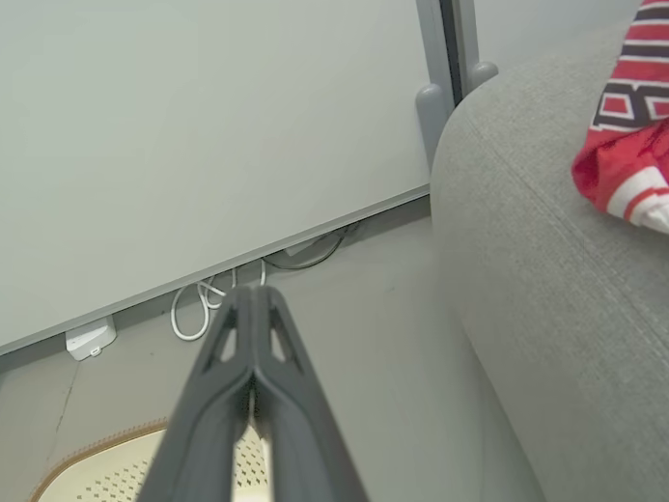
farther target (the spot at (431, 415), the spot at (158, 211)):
The spot at (158, 211).
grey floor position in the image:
(376, 385)
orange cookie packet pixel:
Not in this picture.
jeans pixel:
Not visible.
